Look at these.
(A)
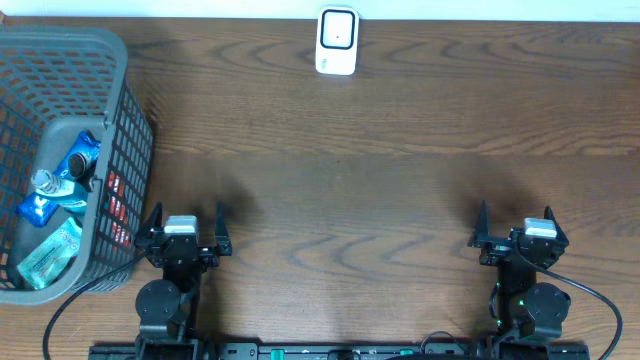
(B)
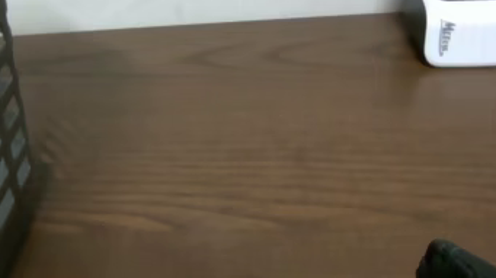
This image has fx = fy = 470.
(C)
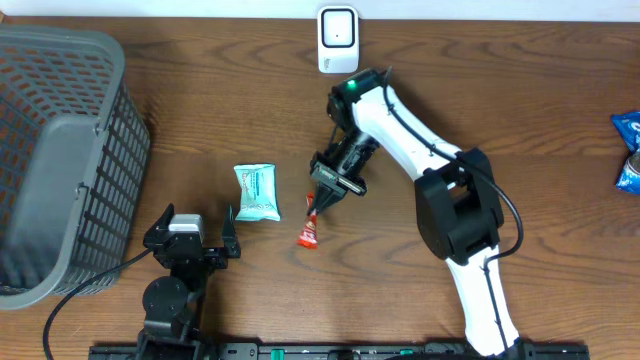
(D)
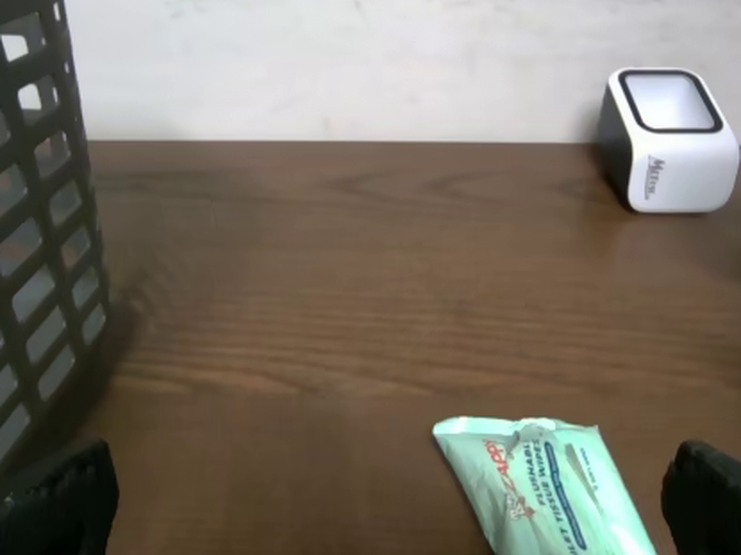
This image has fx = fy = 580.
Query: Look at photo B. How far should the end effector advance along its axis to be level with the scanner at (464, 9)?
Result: 36.5 centimetres.
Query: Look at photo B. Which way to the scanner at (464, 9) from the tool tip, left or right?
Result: Right.
